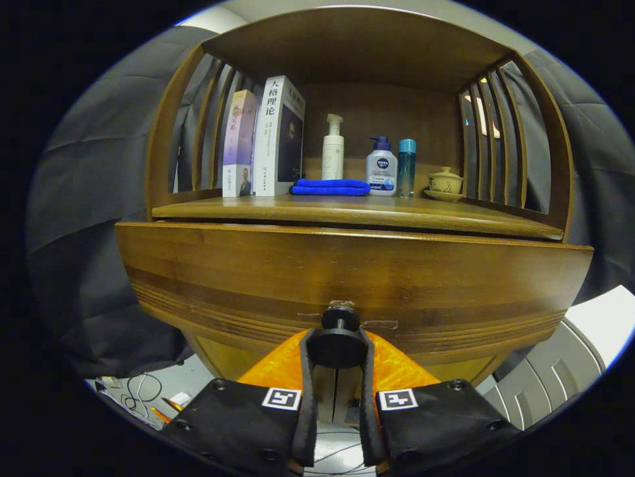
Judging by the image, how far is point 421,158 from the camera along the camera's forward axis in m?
0.47

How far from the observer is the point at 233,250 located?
17.9 centimetres

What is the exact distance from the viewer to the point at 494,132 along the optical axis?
0.27 m

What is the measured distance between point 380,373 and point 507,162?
41.4 centimetres

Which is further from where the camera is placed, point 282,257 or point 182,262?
point 182,262

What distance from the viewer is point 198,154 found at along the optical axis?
1.012 feet

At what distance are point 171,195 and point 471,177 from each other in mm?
611

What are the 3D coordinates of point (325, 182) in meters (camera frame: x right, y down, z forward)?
(0.012, -0.112, 0.366)

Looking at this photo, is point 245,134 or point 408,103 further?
point 408,103

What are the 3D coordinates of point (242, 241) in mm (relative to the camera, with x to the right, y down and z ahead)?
(-63, 2, 175)

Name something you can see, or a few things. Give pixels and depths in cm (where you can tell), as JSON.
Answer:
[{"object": "countertop", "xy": [350, 213]}, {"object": "round black knob", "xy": [338, 344], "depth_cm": 11.8}, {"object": "small lidded teacup", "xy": [444, 183], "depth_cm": 38.4}, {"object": "white lotion bottle", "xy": [382, 169], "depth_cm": 38.4}, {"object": "folded blue cloth", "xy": [331, 188], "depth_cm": 36.0}, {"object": "white pump bottle", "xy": [333, 149], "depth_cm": 39.8}]

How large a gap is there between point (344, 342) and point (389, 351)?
2.8 cm

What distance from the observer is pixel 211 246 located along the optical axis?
183mm

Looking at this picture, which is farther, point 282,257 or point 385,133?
point 385,133

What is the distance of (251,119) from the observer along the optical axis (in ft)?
1.09

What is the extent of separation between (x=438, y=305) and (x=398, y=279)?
50 millimetres

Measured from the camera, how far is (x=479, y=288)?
15.0cm

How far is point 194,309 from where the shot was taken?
0.21 m
